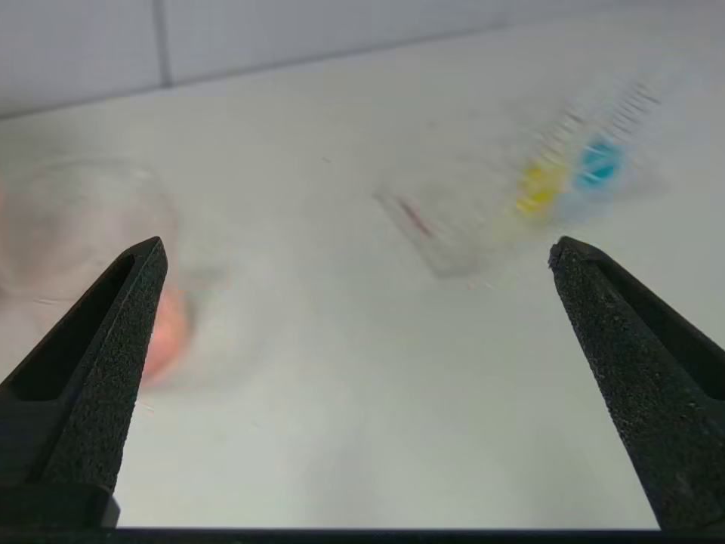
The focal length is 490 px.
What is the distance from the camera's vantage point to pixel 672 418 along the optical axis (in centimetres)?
8.2

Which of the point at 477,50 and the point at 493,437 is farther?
the point at 477,50

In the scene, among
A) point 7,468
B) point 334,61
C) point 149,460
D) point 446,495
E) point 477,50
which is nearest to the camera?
point 7,468

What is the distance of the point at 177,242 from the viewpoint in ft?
1.08

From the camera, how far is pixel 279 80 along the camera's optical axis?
0.45 metres

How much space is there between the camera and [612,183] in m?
0.47

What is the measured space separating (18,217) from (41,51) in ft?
0.43

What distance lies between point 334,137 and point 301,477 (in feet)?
0.91

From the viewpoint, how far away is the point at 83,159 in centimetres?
34.8

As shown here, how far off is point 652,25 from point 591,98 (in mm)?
238

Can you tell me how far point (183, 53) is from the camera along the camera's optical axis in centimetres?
40.2

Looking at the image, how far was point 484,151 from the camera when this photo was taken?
0.45 metres

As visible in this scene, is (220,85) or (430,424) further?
(220,85)

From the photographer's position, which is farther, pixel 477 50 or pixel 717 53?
pixel 717 53

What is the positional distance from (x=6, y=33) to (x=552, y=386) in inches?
17.47

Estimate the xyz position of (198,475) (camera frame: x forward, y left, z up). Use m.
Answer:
(0.253, 0.088, -0.109)

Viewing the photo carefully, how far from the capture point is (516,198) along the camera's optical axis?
16.75 inches

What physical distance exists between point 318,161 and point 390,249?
0.10m

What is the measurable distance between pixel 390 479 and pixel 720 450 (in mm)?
226

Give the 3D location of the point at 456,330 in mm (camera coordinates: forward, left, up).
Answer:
(340, -63, -40)

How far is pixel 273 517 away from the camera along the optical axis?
0.822ft

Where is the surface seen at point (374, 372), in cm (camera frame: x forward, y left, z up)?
(31.0, -0.7, -6.3)

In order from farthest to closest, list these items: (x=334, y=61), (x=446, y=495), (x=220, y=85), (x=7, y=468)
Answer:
(x=334, y=61), (x=220, y=85), (x=446, y=495), (x=7, y=468)
